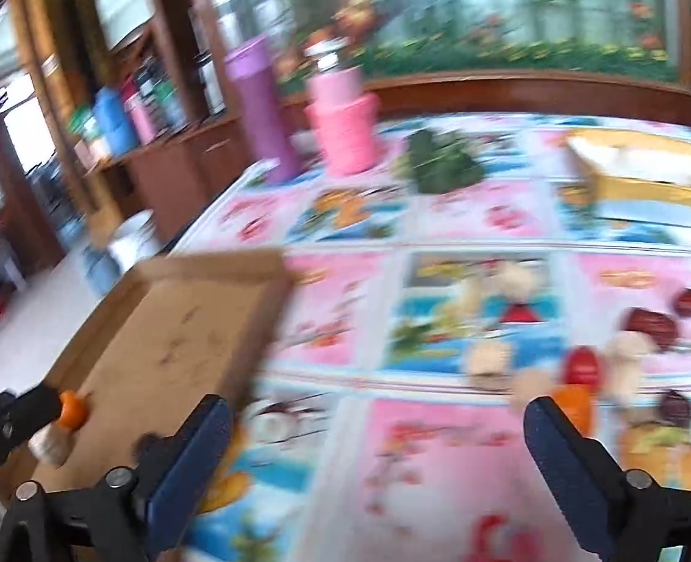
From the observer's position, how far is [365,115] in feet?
1.504

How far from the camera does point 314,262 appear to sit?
35.5cm

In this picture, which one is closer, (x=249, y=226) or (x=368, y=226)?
(x=368, y=226)

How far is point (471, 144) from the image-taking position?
19.51 inches

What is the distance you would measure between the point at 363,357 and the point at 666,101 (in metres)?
1.427

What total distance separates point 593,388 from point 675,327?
0.080m

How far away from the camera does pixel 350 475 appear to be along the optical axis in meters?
0.187

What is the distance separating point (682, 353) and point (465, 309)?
0.554 feet

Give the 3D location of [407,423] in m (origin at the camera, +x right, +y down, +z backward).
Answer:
(0.035, 0.083, -0.204)

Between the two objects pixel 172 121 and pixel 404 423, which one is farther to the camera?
pixel 172 121

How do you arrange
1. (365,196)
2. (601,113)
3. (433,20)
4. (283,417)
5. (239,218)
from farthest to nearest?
1. (433,20)
2. (601,113)
3. (239,218)
4. (365,196)
5. (283,417)

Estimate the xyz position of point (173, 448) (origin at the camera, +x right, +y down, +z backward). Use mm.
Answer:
(-44, 41, -80)

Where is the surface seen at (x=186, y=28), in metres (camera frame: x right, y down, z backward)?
(-0.737, -1.125, -1.287)

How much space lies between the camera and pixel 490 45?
1052 millimetres

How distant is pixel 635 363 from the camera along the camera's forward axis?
16.7 cm

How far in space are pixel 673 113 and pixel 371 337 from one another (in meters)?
1.435

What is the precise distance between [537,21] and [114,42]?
229.6cm

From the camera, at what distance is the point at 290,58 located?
1263 millimetres

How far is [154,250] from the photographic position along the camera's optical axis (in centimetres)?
180.4

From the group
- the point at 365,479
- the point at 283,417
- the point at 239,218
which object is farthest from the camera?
the point at 239,218

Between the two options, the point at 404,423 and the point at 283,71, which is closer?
the point at 404,423

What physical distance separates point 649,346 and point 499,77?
117.0cm

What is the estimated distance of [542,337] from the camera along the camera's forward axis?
0.738 feet
